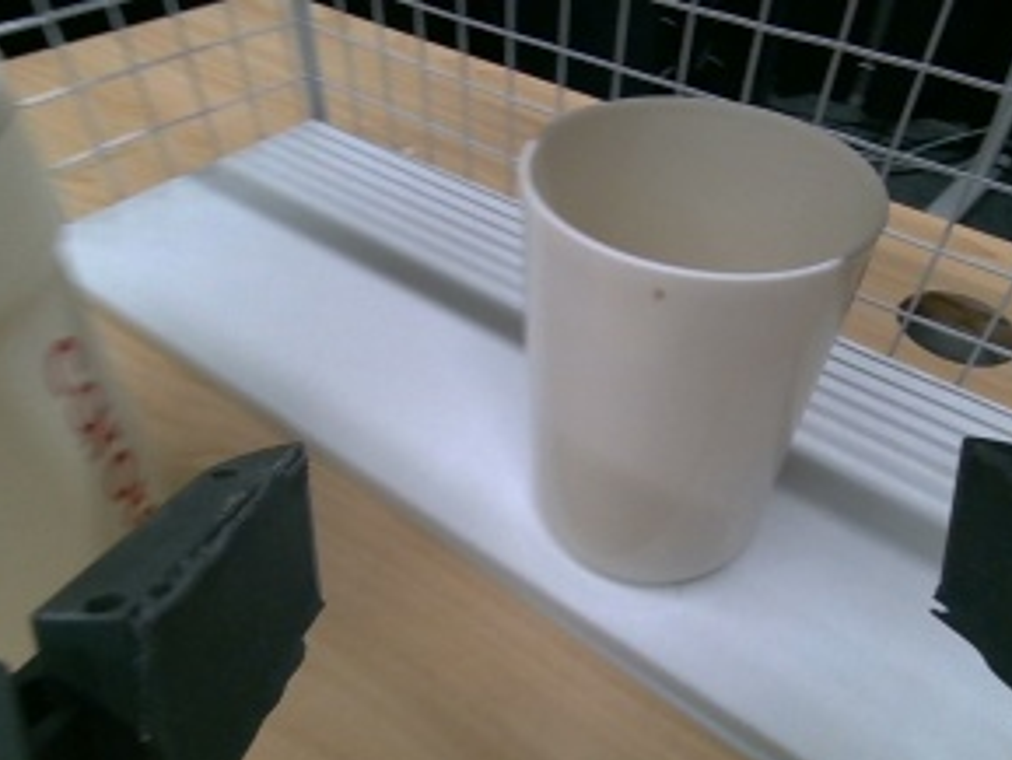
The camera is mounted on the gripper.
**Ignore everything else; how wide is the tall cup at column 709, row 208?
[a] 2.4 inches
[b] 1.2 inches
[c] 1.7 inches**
a

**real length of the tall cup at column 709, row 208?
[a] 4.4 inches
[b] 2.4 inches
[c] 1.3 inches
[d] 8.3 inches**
a

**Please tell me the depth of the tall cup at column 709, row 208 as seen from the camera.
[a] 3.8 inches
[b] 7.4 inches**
b

